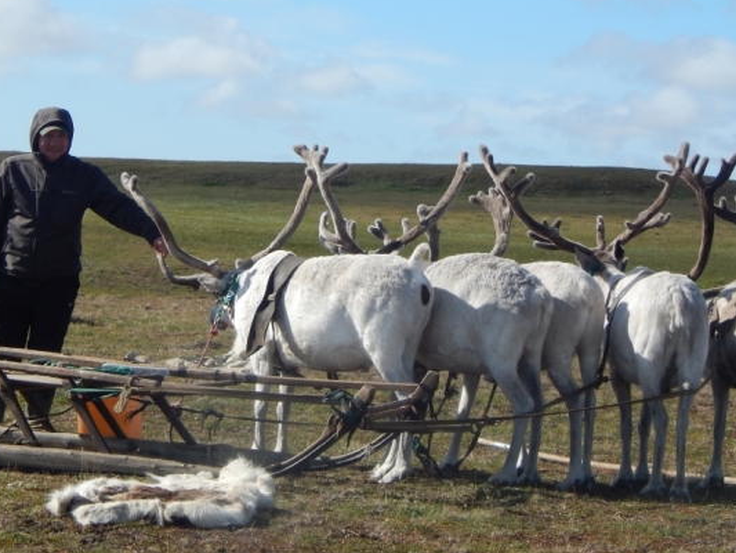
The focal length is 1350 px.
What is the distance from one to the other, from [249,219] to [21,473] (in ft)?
149

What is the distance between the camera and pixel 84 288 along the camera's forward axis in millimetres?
29609

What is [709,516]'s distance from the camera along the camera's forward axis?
342 inches

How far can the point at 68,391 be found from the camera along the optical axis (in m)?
8.43

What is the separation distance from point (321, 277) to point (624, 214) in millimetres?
57826

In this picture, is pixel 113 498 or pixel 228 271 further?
pixel 228 271

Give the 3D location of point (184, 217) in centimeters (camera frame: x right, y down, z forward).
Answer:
(-704, -225, 5186)

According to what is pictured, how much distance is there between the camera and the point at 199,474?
8132 millimetres

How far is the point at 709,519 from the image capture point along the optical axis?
858 centimetres

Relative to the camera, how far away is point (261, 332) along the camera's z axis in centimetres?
986

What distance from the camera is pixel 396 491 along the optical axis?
8989 millimetres

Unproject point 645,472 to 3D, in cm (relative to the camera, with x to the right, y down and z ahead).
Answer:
(202, 142, 990)

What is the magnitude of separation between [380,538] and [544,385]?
8.98 metres

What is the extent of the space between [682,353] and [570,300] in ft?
2.93

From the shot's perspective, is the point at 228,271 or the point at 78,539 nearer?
the point at 78,539

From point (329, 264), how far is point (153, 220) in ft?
4.54

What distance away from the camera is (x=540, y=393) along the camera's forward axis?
9.80 metres

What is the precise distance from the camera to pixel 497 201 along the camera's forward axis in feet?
41.5

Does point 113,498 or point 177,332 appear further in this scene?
point 177,332

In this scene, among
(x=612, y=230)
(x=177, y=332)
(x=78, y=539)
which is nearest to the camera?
(x=78, y=539)

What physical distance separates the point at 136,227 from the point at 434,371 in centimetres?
238

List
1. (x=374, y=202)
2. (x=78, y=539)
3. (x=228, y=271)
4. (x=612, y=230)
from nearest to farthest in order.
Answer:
(x=78, y=539) < (x=228, y=271) < (x=612, y=230) < (x=374, y=202)

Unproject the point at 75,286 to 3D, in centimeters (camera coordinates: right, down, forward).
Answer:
(-206, 7, 951)
